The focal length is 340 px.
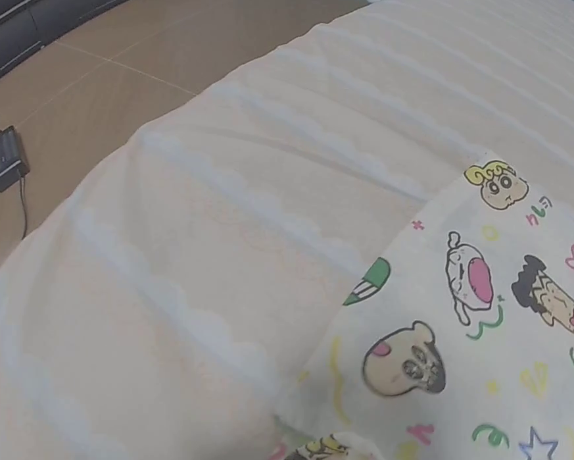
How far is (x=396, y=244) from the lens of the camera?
0.197 meters

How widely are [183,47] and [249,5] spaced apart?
1.432 feet

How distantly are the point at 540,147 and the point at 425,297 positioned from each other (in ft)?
0.712

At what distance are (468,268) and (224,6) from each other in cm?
159.4

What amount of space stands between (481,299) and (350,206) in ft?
0.327

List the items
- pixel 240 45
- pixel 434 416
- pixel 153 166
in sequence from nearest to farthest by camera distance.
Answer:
pixel 434 416
pixel 153 166
pixel 240 45

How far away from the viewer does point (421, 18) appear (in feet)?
1.321

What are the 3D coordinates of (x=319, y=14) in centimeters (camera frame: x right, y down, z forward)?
(8.8, -91.9, 138.7)

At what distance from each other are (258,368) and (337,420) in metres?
0.047

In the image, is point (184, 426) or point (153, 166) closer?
point (184, 426)

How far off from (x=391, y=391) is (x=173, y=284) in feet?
0.410

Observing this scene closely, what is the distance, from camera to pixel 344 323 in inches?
6.53

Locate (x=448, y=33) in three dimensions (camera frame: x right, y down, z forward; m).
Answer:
(0.186, -0.261, 0.384)

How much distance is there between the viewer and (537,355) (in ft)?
0.498

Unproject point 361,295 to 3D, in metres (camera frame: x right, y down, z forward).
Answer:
(0.038, 0.034, 0.176)

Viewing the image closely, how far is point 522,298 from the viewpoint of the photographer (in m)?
0.175

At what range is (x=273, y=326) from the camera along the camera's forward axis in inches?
6.74

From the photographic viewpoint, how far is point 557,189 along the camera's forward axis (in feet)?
0.767

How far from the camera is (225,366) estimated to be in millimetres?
159

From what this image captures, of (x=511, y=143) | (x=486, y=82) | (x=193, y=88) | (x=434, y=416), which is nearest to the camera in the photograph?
(x=434, y=416)

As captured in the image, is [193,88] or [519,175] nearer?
[519,175]

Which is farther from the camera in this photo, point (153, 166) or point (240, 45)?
point (240, 45)

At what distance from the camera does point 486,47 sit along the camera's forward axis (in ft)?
1.233
